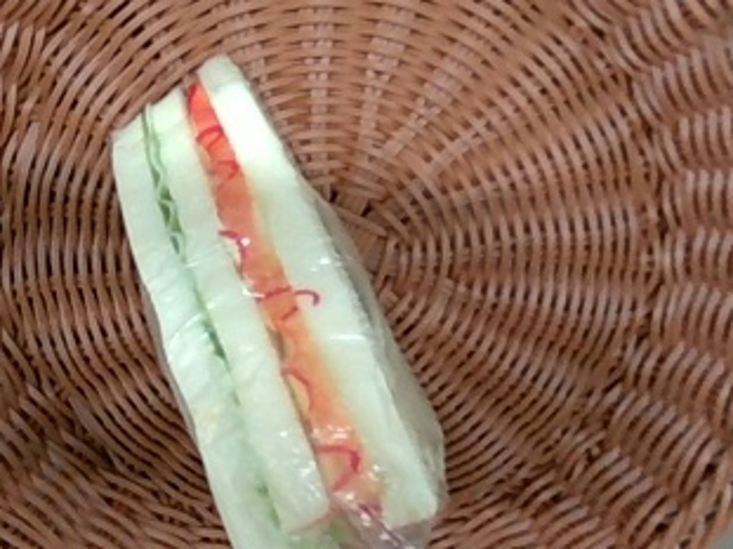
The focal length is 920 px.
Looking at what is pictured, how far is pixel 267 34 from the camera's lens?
0.937ft

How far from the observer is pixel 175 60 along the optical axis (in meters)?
0.285

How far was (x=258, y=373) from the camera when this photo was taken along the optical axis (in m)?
0.218

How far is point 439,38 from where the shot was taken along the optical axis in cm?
28.6

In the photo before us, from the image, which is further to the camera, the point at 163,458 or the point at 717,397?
the point at 163,458

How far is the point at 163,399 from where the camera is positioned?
31.2 centimetres

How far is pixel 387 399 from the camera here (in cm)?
21.2

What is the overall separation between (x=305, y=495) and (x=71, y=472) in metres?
0.141

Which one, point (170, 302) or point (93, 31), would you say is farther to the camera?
point (93, 31)

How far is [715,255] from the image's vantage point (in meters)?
0.287

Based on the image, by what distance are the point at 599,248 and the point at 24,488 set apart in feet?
0.675

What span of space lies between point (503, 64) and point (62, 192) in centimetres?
14.6

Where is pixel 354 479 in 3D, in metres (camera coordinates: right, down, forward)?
(-0.003, 0.046, 0.204)

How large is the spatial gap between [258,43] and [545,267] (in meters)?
0.118

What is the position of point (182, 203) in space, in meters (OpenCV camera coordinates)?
(-0.050, -0.019, 0.247)

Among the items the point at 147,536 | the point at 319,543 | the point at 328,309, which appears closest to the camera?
the point at 319,543

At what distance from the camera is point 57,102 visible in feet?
0.950

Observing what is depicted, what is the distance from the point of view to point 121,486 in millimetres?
319

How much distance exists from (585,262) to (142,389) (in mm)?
156

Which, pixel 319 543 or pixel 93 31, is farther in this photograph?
pixel 93 31

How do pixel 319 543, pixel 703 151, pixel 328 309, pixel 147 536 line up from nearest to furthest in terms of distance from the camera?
pixel 319 543
pixel 328 309
pixel 703 151
pixel 147 536

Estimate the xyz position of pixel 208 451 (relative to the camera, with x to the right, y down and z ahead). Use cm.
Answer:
(-3.7, 4.2, 21.4)

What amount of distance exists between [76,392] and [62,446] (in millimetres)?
20
